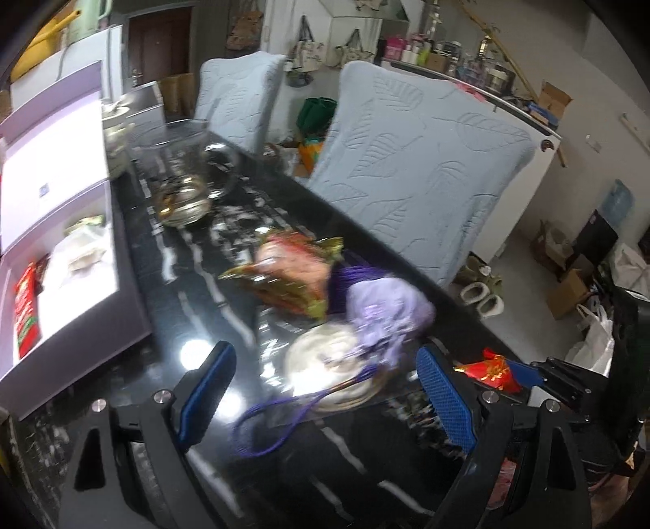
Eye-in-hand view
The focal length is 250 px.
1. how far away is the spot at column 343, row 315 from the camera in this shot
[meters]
0.182m
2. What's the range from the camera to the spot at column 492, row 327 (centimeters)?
111.8cm
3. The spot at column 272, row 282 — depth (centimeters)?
16.7cm
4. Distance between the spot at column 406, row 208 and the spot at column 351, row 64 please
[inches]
14.3in
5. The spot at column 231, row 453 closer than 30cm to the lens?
Yes
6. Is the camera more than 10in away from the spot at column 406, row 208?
Yes
